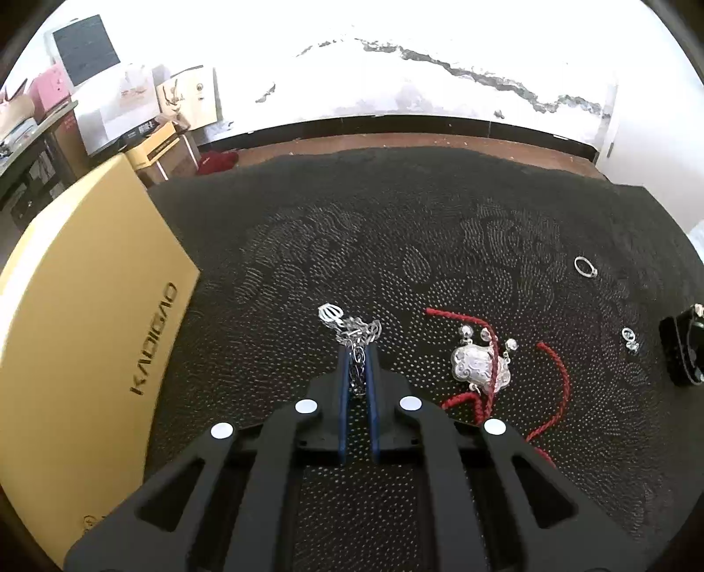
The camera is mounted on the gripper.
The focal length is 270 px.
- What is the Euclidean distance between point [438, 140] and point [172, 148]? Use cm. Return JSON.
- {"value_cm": 128.6}
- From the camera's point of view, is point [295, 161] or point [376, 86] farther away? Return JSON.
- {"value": "point [376, 86]"}
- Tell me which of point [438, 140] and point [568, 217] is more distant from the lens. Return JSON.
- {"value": "point [438, 140]"}
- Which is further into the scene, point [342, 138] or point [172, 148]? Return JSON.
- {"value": "point [342, 138]"}
